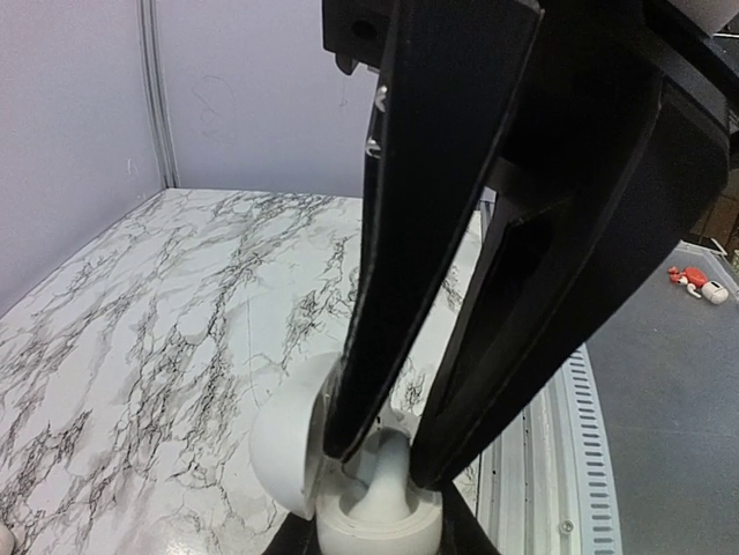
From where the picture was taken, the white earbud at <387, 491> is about 0.063 m away.
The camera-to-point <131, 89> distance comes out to 0.658 m.
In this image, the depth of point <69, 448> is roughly 0.277 m.
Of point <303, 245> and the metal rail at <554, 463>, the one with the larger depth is point <303, 245>.
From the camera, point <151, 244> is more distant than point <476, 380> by 0.528 m.
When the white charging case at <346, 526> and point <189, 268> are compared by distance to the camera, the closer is the white charging case at <346, 526>.
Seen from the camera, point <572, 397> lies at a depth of 0.353 m.
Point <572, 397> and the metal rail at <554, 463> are 0.084 m apart.
